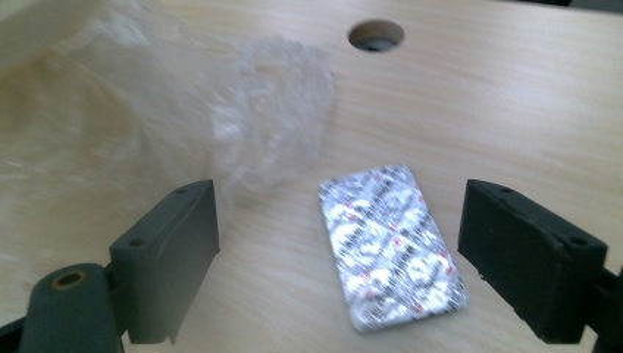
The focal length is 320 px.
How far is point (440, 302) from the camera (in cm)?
15.1
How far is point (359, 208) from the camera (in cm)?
18.3
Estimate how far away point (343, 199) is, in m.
0.187
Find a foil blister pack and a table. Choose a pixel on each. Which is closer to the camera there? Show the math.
Foil blister pack: pixel (388, 247), depth ≈ 16.8 cm
Table: pixel (515, 116), depth ≈ 21.8 cm
Compare the depths: 16.8 < 21.8
Answer: foil blister pack
